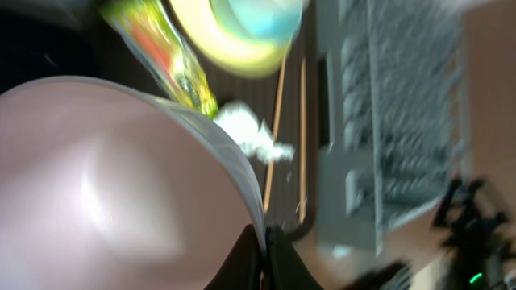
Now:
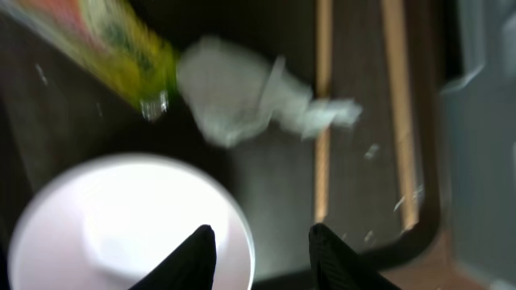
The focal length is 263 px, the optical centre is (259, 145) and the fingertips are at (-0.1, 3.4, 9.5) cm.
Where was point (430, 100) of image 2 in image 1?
[314, 154]
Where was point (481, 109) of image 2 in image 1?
[334, 161]
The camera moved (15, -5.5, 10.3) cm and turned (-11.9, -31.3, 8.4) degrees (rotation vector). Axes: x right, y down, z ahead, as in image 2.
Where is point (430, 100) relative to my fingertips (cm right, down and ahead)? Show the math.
In image 1: (314, 154)
Lens distortion: small
Corrected for the turn = (314, 154) rotated by (11.9, 31.3, -8.4) degrees = (505, 66)
Disparity in x = 505 - 430 = 75 px
Pixels from centre = 505 - 259 = 246 px
Depth = (focal length * move right - pixels from centre * move ahead) / disparity = (263 * 15 - 246 * 10.3) / 75 = (3945 - 2533.8) / 75 = 1411.2 / 75 = 18.8 cm
Right of the camera = (x - centre x) * depth / focal length = (430 - 259) * 18.8 / 263 = 12.2 cm
Down from the camera = (y - centre y) * depth / focal length = (100 - 145) * 18.8 / 263 = -3.2 cm
From the fingertips = (right, down, depth) - fingertips = (12.2, -3.2, 18.8) - (-0.1, 3.4, 9.5) = (12.3, -6.6, 9.3) cm
Between the fingers? no
